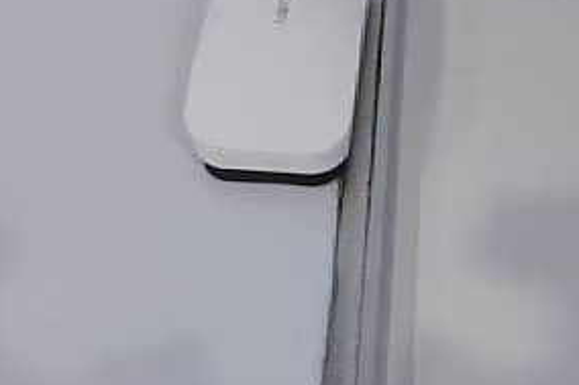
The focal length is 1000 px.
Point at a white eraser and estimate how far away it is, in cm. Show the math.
Pixel: (276, 66)
Endpoints: (200, 37), (360, 57)
Apparent size = sqrt((360 - 200)^2 + (57 - 37)^2) = 161 px
Physical size ≈ 6.1 cm
Depth = focal length * physical size / apparent size = 1000 * 6.1 / 161 = 37.9 cm
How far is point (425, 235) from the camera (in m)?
0.36
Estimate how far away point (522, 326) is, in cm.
34.3
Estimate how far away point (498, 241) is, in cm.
36.2
